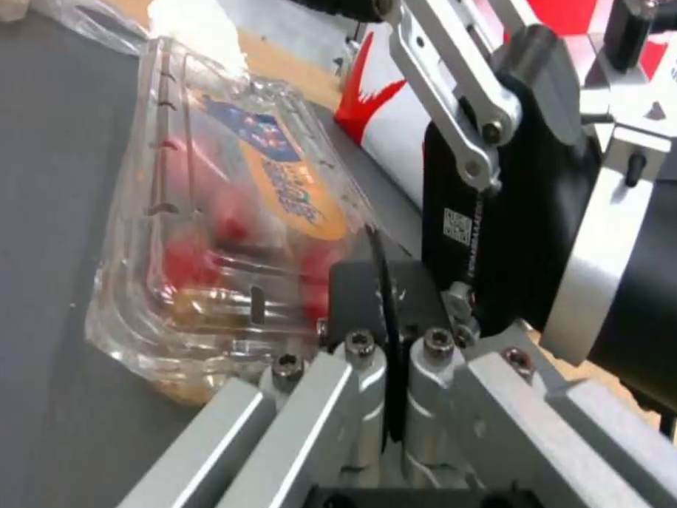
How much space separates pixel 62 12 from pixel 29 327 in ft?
0.722

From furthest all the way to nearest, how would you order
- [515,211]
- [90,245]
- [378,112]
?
[378,112] > [90,245] > [515,211]

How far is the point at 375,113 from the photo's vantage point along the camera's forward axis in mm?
338

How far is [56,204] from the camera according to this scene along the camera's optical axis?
0.130 meters

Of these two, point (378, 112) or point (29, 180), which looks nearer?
point (29, 180)

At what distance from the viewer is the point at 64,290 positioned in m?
0.109

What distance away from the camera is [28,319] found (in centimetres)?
9.8

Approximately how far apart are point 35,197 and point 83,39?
0.513ft

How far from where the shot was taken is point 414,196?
1.040ft

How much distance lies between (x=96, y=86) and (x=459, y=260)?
0.210m

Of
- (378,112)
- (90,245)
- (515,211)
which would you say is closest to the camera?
(515,211)

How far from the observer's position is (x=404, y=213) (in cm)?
30.2

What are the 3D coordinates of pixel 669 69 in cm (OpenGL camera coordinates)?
(19.9, 8.3, -21.1)

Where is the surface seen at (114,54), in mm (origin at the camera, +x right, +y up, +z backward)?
(-154, 103, -246)

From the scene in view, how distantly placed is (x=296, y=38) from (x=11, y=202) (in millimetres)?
3071

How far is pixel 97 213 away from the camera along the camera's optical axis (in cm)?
13.8

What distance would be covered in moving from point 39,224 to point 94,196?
24 mm

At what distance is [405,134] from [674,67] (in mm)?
175

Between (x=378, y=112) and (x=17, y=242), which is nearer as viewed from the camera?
(x=17, y=242)

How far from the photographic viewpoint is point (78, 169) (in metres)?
0.149

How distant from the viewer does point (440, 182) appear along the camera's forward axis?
11.7cm

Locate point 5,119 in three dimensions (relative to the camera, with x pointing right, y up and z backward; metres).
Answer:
(-0.138, 0.042, -0.149)
